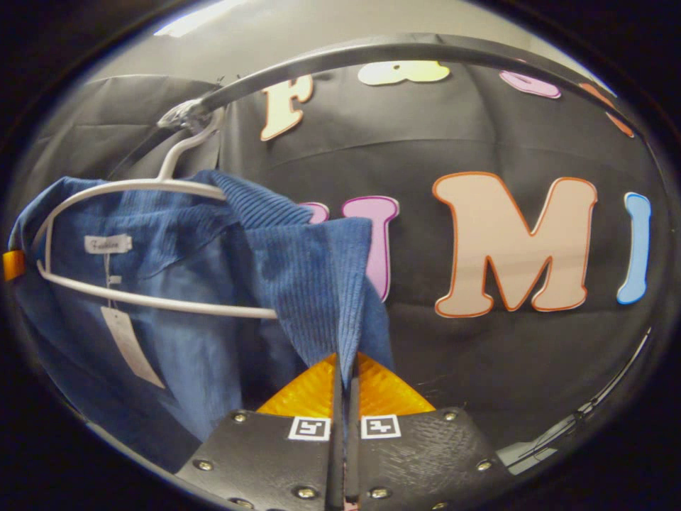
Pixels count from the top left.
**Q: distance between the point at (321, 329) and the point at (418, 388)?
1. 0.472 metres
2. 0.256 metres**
1

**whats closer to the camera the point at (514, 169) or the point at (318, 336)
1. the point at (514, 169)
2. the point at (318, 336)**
2

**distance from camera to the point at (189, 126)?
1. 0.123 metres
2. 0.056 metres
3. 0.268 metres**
1

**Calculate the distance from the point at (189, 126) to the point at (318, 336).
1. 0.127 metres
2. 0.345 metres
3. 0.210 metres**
3

